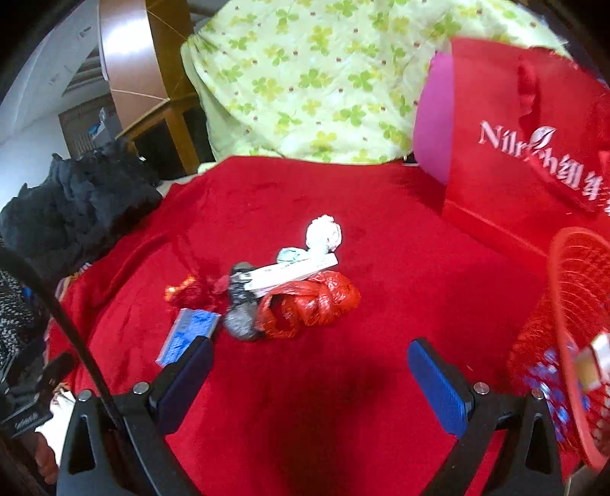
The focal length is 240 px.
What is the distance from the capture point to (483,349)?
0.20 metres

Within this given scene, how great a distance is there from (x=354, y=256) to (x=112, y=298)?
23.21 inches

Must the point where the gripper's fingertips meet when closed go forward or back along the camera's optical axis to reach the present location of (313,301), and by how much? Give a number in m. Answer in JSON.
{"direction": "forward", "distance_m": 0.128}

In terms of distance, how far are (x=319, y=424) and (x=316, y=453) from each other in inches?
1.25

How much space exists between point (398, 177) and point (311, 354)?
0.51m

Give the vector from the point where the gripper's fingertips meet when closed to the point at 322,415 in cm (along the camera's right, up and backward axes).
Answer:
(1.2, -11.0, -7.2)

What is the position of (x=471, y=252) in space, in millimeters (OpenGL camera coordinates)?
(261, 26, -310)

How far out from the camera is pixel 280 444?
0.602ft

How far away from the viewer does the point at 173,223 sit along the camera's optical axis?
0.59 meters

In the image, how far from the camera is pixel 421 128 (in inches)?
19.01

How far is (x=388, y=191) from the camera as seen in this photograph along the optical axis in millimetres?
492

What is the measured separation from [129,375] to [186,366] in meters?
0.34

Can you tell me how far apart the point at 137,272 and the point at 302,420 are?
1.777 ft

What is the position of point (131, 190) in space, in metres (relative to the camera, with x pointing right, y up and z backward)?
(-0.596, 0.264, -0.588)

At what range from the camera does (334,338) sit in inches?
10.45

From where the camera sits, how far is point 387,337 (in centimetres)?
25.1

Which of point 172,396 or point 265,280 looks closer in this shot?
point 172,396

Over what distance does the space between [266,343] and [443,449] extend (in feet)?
0.78

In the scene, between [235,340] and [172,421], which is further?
[235,340]

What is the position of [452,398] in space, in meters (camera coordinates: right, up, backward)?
(0.051, -0.046, -0.063)

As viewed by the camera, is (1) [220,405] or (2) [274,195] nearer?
(1) [220,405]

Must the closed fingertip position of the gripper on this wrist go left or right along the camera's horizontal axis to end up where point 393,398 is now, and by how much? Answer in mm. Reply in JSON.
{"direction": "right", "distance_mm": 83}

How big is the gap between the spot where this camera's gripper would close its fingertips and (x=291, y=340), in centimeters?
15.5

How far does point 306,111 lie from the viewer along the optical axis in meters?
0.78

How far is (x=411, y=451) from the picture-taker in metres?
0.15

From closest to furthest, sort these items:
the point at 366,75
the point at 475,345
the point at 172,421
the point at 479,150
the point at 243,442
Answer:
the point at 172,421 < the point at 243,442 < the point at 475,345 < the point at 479,150 < the point at 366,75

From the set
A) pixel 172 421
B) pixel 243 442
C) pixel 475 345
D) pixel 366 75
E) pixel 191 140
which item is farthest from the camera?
pixel 191 140
